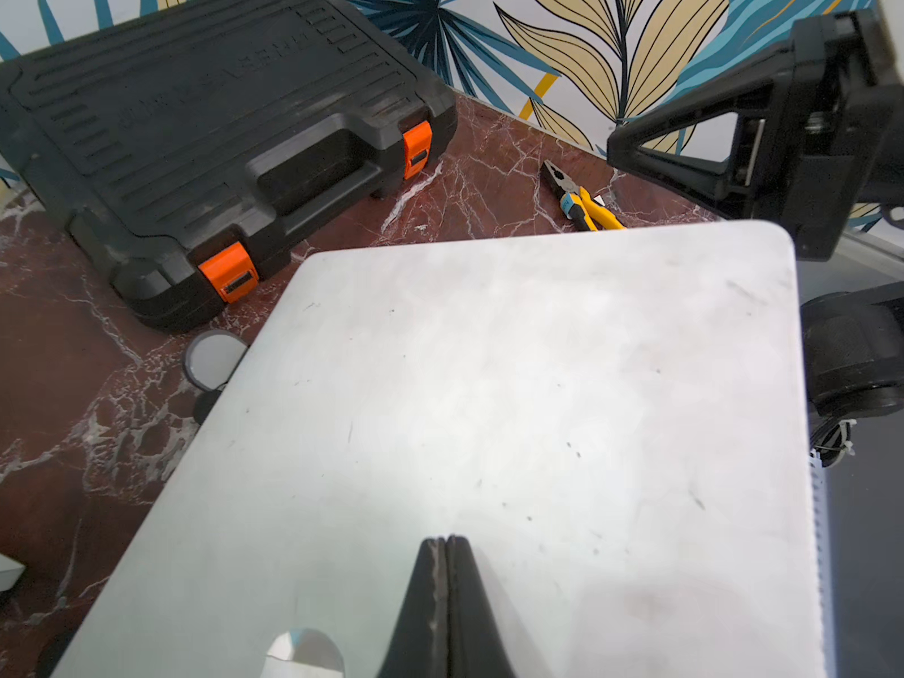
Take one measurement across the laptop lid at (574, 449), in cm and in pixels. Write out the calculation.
Physical size ≈ 21.8 cm
Edge pixels: (187, 449), (808, 449)
Size in the image = 808 - 187 = 621 px
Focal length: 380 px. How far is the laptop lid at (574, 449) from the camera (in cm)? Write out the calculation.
Distance from the camera = focal length × physical size / size in the image = 380 × 21.8 / 621 = 13.3 cm
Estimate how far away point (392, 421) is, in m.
0.138
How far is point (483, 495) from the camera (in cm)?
11.1
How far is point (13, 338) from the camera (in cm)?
32.0
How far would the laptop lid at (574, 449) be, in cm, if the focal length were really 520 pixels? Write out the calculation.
Distance from the camera = focal length × physical size / size in the image = 520 × 21.8 / 621 = 18.3 cm
